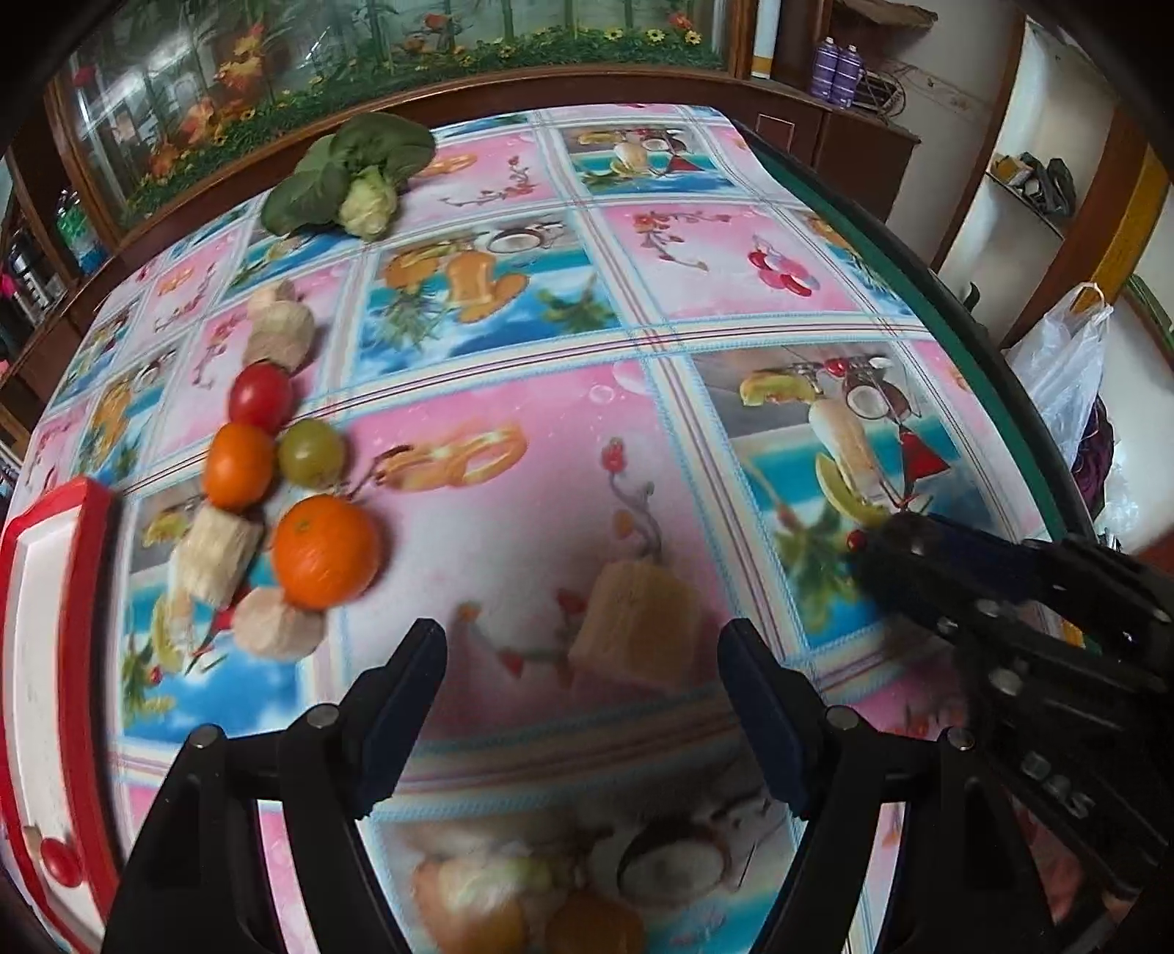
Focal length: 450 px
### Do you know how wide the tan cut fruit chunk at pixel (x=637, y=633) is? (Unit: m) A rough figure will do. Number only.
0.04

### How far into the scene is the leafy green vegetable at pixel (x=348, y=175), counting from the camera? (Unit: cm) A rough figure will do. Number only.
20

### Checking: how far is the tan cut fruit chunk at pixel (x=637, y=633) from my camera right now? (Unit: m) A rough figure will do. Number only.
0.13

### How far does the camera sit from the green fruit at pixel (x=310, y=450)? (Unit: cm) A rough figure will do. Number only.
14

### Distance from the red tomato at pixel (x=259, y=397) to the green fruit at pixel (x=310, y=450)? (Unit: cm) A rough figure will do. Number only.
5

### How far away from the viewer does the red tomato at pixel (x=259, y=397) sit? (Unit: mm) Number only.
146

